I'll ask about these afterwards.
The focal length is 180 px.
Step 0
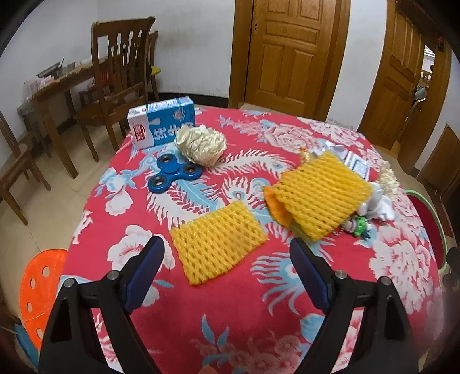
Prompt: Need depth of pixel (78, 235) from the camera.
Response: ~15.3cm

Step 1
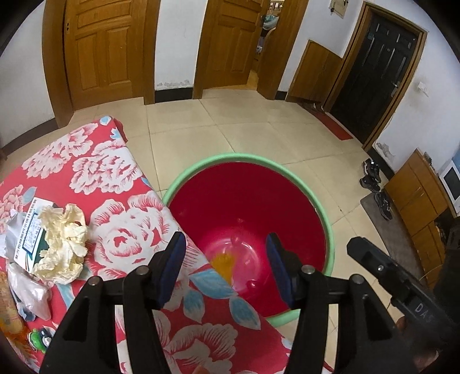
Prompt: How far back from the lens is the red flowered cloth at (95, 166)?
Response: ~18.9cm

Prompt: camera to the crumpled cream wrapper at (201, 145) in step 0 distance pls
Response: ~20.6cm

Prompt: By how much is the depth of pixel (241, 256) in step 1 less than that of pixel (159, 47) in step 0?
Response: 92.7cm

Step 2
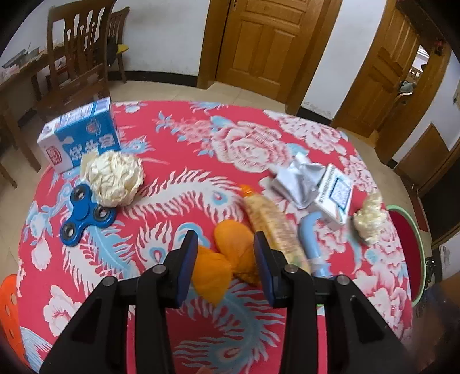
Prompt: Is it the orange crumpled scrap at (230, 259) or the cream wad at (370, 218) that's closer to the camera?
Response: the orange crumpled scrap

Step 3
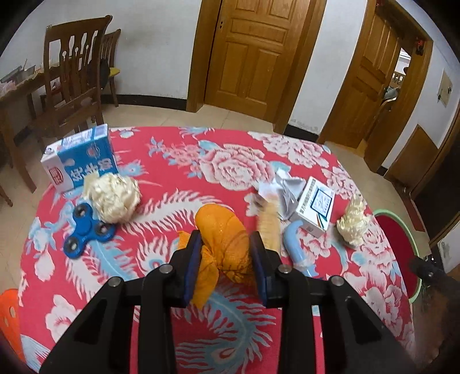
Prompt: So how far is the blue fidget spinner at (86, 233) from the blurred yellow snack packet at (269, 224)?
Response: ~19.5cm

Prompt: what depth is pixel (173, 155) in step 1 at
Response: ~100.2cm

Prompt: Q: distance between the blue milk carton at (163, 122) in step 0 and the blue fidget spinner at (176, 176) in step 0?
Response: ~10.2cm

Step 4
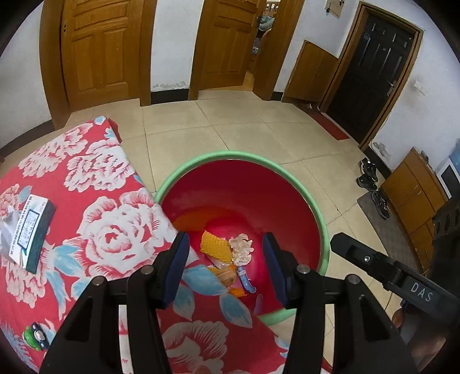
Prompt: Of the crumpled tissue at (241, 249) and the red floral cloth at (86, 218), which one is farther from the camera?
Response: the crumpled tissue

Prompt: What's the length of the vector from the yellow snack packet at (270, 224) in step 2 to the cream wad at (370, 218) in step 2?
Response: ~14.4cm

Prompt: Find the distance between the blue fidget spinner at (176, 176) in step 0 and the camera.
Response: ~21.7cm

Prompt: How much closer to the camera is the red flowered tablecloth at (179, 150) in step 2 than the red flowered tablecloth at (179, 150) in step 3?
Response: 6.1cm

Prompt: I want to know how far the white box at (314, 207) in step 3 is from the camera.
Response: ~21.1cm

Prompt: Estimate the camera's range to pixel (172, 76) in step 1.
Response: ~122.2cm

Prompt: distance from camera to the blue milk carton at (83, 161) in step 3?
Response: ~17.2cm

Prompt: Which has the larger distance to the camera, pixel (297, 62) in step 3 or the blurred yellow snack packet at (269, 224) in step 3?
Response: pixel (297, 62) in step 3

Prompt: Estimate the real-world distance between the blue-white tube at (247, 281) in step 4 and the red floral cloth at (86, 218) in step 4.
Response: ~35.2cm

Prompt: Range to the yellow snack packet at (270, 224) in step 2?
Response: ~13.7cm

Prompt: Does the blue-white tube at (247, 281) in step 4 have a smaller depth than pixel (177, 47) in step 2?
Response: yes

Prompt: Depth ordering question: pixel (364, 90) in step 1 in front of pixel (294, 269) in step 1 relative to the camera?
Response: no

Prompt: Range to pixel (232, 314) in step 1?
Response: ~12.4cm

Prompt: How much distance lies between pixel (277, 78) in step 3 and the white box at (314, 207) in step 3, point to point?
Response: ~166.9cm

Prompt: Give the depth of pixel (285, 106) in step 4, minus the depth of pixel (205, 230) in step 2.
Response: 172.9cm

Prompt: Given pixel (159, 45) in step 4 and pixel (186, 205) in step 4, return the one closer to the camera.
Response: pixel (186, 205) in step 4

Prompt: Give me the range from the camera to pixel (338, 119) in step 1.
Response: ~207.3cm

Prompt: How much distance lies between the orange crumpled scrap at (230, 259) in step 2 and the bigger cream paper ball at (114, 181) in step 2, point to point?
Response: ~11.3cm

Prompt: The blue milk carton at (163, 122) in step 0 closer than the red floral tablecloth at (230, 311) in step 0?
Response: no

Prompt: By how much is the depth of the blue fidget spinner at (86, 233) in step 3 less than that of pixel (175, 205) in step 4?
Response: 12.6cm

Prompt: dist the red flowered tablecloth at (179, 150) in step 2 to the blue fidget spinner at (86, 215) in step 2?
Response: ~13.6cm

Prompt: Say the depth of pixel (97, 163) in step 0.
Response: ~110.3cm

